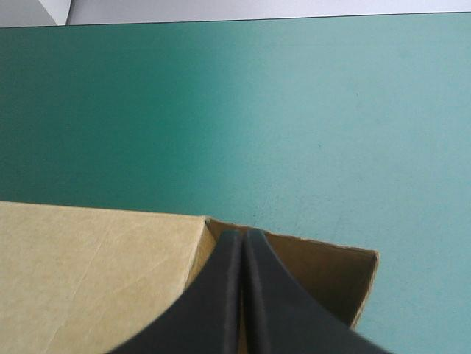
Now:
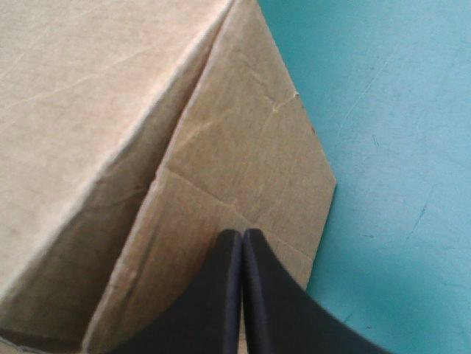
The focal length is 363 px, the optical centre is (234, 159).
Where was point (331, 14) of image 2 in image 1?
[219, 175]
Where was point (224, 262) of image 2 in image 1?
on the gripper
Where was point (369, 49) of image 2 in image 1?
[246, 197]
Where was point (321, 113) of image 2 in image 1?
hidden
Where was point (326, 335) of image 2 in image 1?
on the gripper
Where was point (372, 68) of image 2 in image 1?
[251, 210]
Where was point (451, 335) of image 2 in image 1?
out of view
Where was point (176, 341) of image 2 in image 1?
on the gripper
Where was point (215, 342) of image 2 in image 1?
on the gripper
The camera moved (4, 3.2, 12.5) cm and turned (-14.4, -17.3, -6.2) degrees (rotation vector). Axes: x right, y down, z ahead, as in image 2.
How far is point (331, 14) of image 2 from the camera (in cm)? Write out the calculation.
Match in image 1: (219, 175)
Lens distortion: small
Corrected for the turn = (219, 175) rotated by (14.4, 17.3, 6.2) degrees = (336, 85)
Parallax in y = 85 − 14 = 71 px
Pixels from centre = 85 − 159 = -74 px
Depth = (focal length × move down − pixels from centre × move ahead) / parallax = (363 × 3.2 − (-74) × 12.5) / 71 = (1161.6 − (-925)) / 71 = 2086.6 / 71 = 29.4 cm
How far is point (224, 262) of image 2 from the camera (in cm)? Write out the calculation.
Match in image 1: it moves with the camera, so can't triangulate
Estimated depth ≈ 9.4 cm
